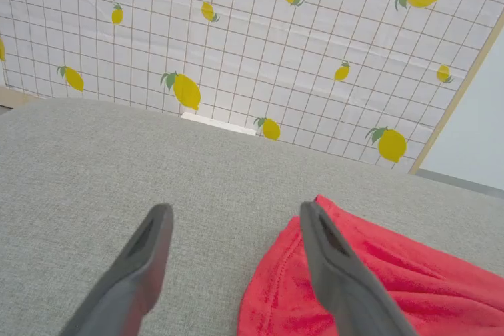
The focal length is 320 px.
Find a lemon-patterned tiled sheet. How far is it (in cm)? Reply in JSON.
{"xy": [317, 53], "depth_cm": 79.7}
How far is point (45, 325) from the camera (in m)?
0.175
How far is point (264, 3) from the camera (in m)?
0.756
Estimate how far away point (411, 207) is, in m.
0.340
